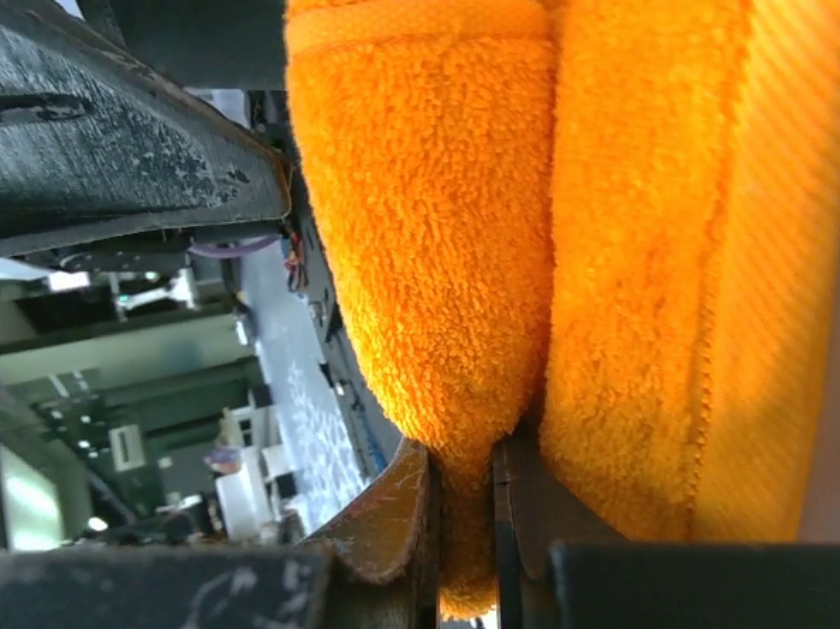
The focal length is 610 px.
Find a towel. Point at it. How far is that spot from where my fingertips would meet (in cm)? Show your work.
Where the fingertips would meet: at (480, 427), depth ≈ 14.9 cm
Towel: at (710, 84), depth ≈ 7.8 cm
Forward = object depth − fingertip depth = 7.8 − 14.9 = -7.1 cm
Right of the fingertips ≈ 3.1 cm
Down from the fingertips ≈ -5.4 cm
Distance = √(forward² + right² + down²) = √((-7.1)² + 3.1² + (-5.4)²) = 9.4 cm
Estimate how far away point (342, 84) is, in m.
0.100
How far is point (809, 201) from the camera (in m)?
0.074
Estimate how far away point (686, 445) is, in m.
0.092
